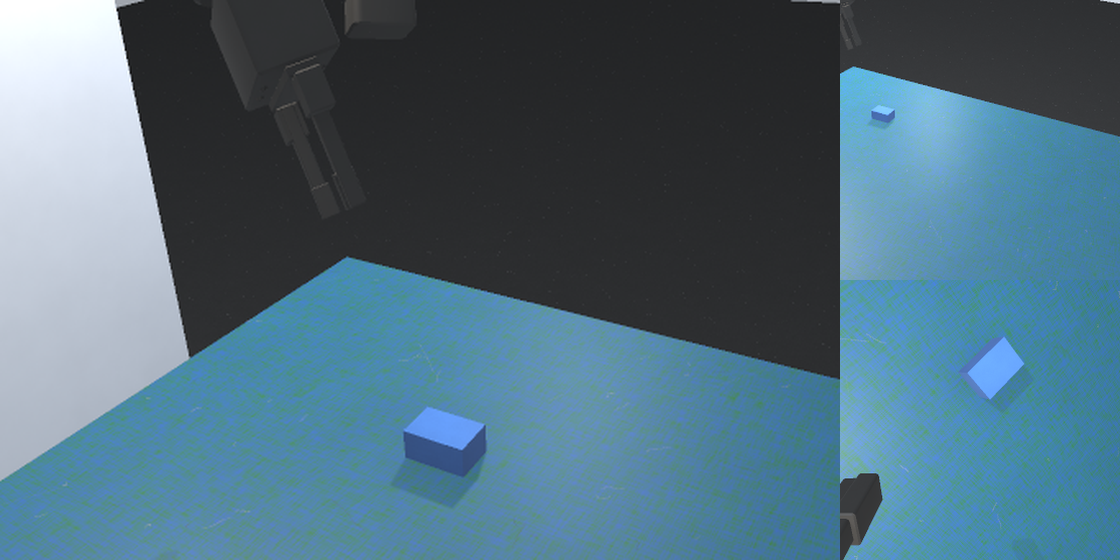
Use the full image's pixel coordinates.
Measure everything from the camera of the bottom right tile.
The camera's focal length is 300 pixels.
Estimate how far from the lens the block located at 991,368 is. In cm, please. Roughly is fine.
It's roughly 24 cm from the lens.

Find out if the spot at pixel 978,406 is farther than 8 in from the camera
yes

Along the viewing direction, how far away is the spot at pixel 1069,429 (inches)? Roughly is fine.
It's roughly 12 in from the lens.

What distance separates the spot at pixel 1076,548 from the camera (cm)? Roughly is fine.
Around 35 cm.

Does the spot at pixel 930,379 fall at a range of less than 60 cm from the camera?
yes

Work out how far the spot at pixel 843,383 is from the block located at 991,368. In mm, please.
Close to 112 mm.

